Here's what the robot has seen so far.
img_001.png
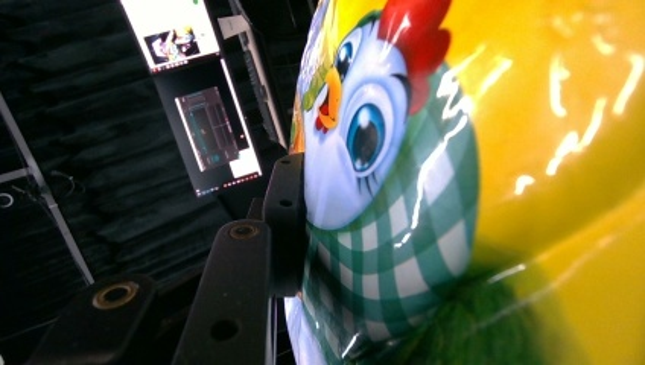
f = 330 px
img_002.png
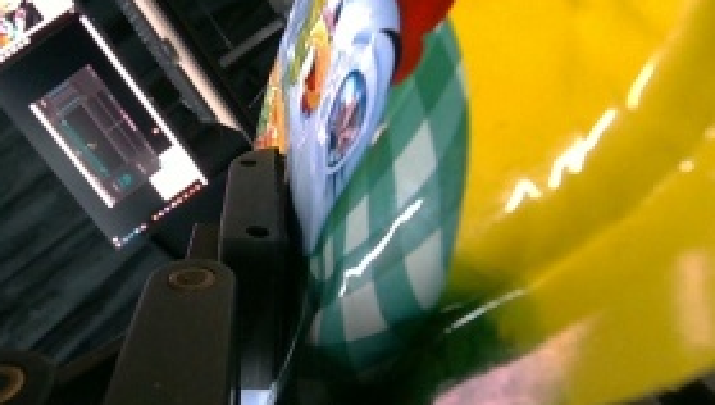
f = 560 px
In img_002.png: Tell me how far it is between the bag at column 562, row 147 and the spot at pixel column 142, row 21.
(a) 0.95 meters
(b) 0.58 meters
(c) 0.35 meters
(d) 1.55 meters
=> d
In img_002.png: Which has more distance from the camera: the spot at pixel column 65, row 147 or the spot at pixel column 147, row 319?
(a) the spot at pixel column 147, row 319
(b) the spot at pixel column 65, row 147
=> b
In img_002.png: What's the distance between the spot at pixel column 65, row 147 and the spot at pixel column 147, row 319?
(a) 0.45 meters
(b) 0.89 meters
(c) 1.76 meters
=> c
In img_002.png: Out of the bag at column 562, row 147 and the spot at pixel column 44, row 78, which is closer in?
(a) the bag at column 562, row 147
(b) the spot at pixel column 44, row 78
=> a
